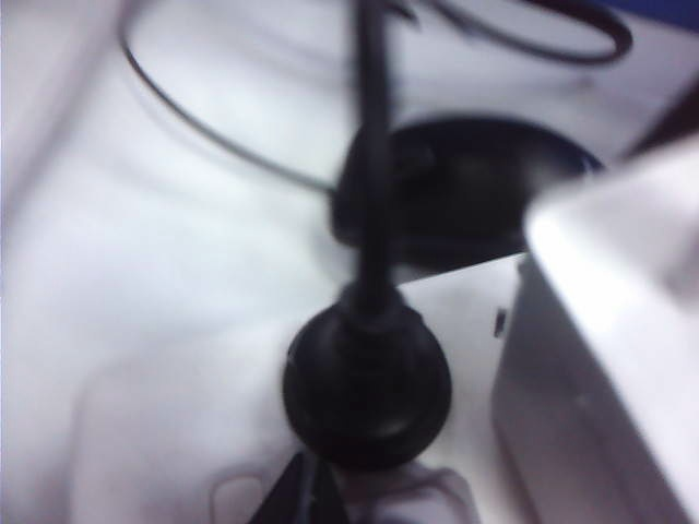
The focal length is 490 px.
Along the camera's viewing axis, pixel x=97, y=307 is 14.7 cm out.
The direct distance between pixel x=103, y=259 and pixel x=19, y=118 works out to 6.8 cm.
Of pixel x=18, y=432 and pixel x=280, y=240, the more remote from the camera is pixel x=280, y=240.
Looking through the camera, pixel x=178, y=261 is about 15.8 cm away.
The depth of pixel x=103, y=259 is 15.4 cm.
